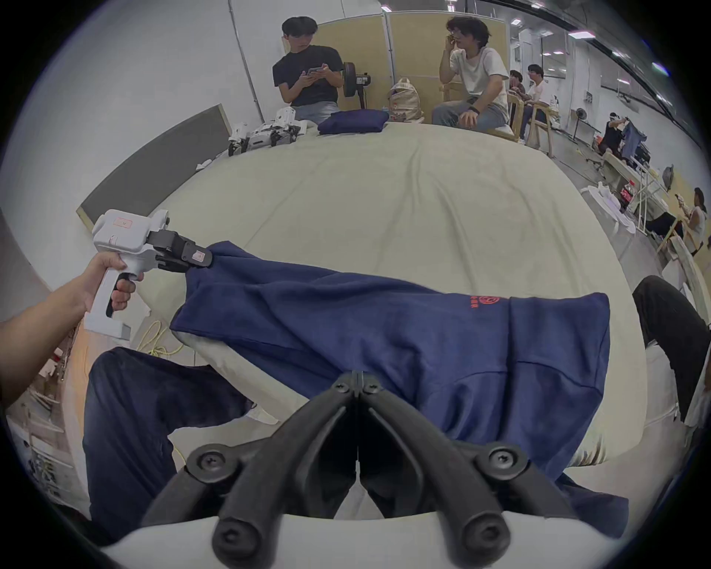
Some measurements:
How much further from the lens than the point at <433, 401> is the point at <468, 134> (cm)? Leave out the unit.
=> 51.7
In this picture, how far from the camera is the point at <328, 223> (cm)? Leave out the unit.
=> 37.8
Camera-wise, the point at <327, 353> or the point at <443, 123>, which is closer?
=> point at <327, 353>
